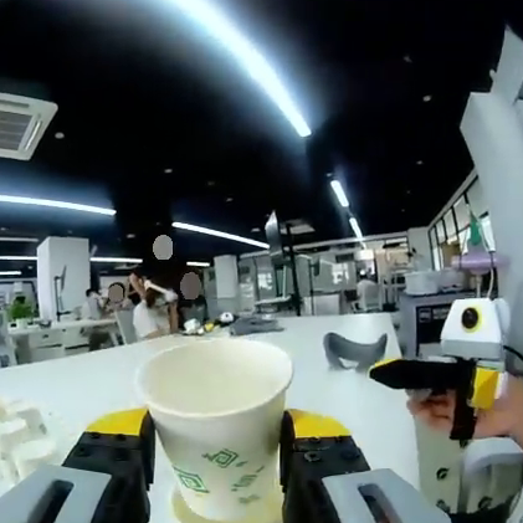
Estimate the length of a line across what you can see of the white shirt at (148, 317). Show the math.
Physical size ≈ 23.5 cm
Endpoints: (133, 323), (164, 312)
Size in pixels = √((164 − 133)² + (323 − 312)²) = 33 px
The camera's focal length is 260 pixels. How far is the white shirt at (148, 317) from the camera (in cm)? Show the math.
Distance = focal length × physical size ÷ size in pixels = 260 × 23.5 ÷ 33 = 185.2 cm
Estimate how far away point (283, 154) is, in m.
2.916
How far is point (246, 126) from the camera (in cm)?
234.2
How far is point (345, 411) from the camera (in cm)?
37.0
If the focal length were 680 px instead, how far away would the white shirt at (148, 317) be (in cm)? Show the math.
Distance = focal length × physical size ÷ size in pixels = 680 × 23.5 ÷ 33 = 484.2 cm
